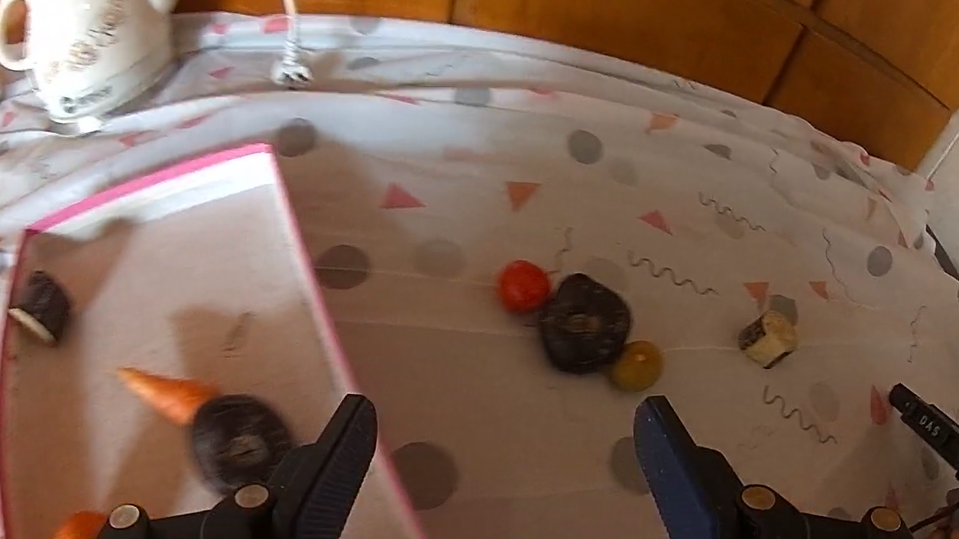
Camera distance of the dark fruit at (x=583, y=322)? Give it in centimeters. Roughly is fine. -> Roughly 23 cm.
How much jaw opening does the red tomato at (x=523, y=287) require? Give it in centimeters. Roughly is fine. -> Roughly 3 cm.
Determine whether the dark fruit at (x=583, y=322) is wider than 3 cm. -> Yes.
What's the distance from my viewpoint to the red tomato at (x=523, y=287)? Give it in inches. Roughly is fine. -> Roughly 10 in.
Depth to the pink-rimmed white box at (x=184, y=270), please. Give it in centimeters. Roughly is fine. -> Roughly 22 cm.
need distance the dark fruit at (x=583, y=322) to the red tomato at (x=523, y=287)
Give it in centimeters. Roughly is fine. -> Roughly 4 cm.
